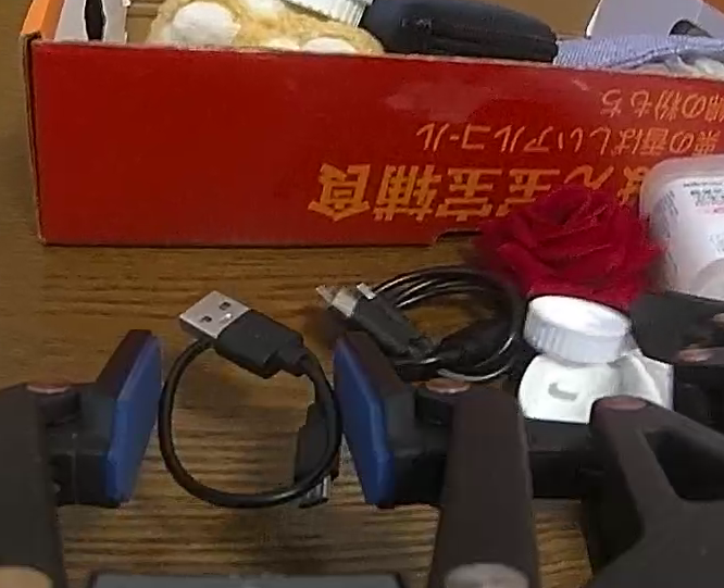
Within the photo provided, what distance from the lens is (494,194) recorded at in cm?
27.1

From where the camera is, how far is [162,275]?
0.25 m

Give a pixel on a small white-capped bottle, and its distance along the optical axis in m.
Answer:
[564, 350], 0.220 m

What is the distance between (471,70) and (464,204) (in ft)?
0.17

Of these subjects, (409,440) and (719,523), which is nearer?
(719,523)

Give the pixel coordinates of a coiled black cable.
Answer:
(428, 307)

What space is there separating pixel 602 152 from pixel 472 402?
188 mm

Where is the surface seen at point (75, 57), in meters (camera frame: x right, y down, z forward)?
(-0.079, -0.064, 0.207)

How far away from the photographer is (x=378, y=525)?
0.19m

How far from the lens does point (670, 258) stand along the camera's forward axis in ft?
0.78

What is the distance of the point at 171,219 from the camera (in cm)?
25.0

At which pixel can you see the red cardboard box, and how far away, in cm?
(363, 154), 24.9 cm

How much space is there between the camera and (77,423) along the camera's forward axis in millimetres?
103

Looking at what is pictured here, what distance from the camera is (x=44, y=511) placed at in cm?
7.3

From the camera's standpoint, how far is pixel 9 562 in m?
0.06

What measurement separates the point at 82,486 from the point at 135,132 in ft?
0.49

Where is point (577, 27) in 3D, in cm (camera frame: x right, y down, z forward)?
(14.2, -16.5, 48.9)

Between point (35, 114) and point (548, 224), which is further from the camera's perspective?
point (548, 224)

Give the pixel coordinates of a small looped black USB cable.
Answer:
(245, 410)

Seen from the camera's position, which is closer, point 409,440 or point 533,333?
point 409,440

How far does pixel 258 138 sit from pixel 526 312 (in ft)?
0.31
